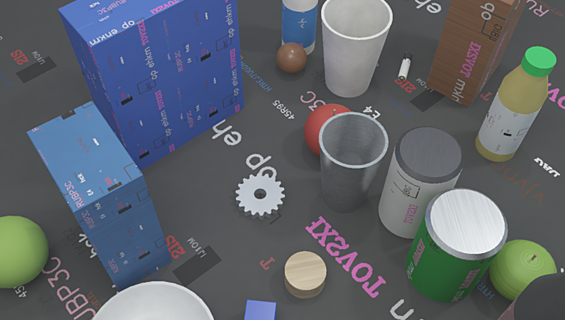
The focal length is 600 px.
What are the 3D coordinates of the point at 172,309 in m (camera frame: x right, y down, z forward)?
(-0.109, 0.149, 0.602)

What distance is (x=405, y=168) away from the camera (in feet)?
1.849

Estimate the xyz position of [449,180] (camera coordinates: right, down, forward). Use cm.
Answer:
(15.5, 1.9, 55.9)

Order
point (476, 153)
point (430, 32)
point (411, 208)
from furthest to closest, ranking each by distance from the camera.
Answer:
point (430, 32) → point (476, 153) → point (411, 208)

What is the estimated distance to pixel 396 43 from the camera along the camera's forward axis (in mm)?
821

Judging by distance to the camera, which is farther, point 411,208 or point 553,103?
point 553,103

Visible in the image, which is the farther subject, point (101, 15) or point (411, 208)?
point (411, 208)

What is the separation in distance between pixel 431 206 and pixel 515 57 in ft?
1.177

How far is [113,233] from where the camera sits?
53.3cm

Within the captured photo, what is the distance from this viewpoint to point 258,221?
66.6cm

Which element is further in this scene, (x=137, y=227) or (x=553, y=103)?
(x=553, y=103)

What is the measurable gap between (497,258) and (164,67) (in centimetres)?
38.3

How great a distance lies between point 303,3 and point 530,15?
0.350 metres

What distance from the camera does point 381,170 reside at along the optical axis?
706 millimetres

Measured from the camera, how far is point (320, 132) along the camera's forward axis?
0.601 meters

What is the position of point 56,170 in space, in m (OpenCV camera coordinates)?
(-0.187, 0.009, 0.499)

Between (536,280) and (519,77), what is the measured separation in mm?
232

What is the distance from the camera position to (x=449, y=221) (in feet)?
1.783

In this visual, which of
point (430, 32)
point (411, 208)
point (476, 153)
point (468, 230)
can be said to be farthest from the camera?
point (430, 32)

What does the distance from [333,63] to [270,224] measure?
20.8 cm

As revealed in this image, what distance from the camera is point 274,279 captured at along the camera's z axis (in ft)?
2.061

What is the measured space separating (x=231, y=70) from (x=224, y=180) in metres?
0.126

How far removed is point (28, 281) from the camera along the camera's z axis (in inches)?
23.69
